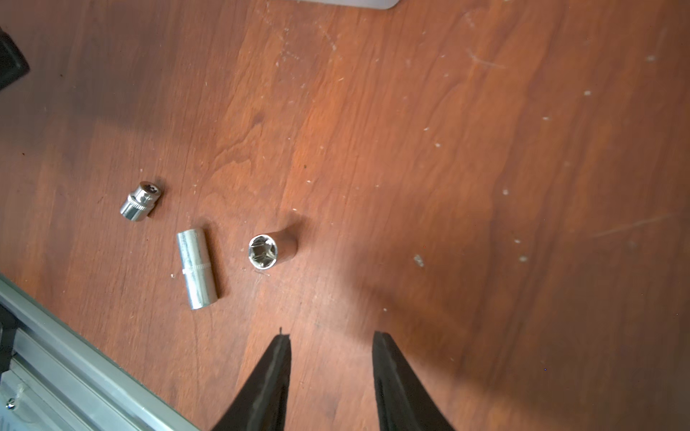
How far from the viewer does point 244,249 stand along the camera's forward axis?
160 mm

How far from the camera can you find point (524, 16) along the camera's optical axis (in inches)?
4.51

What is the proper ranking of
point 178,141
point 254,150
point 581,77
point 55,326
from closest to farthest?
point 581,77, point 254,150, point 178,141, point 55,326

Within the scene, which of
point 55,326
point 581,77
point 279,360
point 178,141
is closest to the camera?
point 279,360

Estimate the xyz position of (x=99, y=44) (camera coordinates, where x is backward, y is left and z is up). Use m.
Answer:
(-0.212, 0.206, 0.137)

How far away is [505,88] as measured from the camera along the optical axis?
0.383 feet

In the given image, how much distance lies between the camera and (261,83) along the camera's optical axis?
0.158 meters

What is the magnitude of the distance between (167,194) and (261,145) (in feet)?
0.286

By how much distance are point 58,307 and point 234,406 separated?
279mm

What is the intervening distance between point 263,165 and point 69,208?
0.206 meters

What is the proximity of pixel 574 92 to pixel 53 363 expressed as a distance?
1.403ft

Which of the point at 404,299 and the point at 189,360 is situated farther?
the point at 189,360

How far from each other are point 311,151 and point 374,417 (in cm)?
14.5

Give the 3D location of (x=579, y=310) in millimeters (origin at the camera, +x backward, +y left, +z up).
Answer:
(-108, -110, -41)

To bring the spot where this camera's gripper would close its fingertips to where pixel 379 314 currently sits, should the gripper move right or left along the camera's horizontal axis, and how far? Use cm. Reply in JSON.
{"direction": "right", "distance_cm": 2.5}

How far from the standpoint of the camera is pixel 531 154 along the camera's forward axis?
0.113m

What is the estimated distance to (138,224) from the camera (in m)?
0.192

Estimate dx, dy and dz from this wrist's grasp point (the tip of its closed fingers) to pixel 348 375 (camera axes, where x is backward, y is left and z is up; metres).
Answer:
(-0.042, -0.008, -0.036)

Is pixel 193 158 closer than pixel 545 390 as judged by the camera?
No

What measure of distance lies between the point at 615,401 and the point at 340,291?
0.127 meters

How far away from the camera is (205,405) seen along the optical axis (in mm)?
168

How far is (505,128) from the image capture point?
11.7 centimetres

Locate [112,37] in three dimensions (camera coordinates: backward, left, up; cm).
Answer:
(-20.7, 18.9, 14.0)

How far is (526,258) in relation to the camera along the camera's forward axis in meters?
0.114

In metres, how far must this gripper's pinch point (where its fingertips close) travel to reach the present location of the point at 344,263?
0.050

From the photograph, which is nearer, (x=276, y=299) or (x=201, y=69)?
(x=276, y=299)

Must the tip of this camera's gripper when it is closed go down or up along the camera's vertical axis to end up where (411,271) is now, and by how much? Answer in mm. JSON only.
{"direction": "up", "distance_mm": 21}
